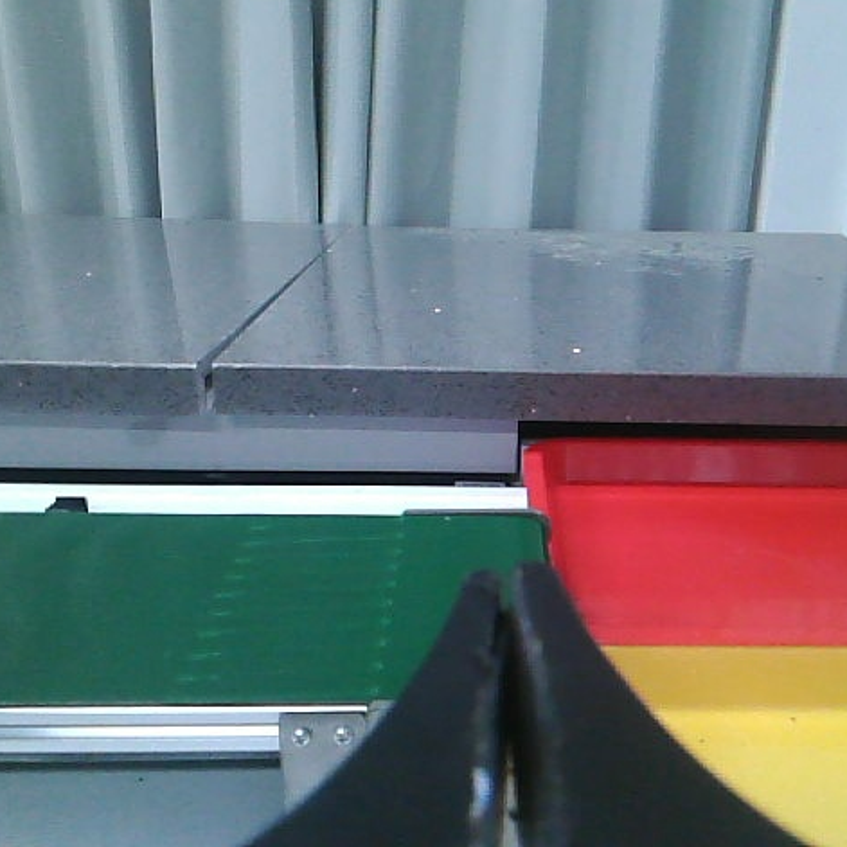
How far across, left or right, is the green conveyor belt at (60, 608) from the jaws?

19.8 cm to the left.

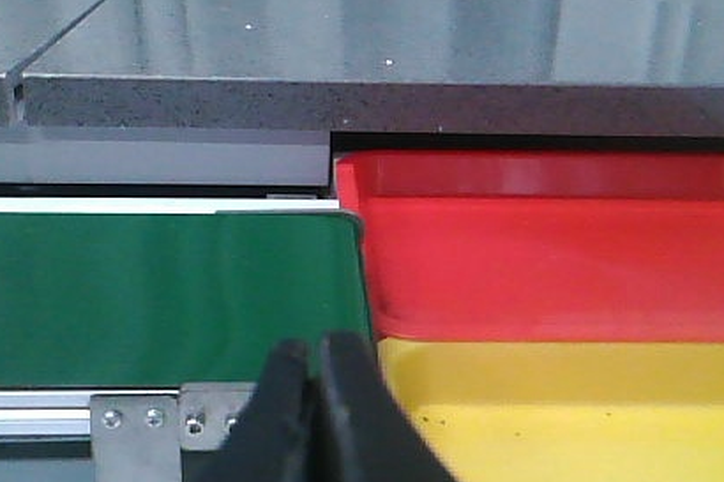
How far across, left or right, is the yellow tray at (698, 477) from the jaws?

16.3 cm to the right.

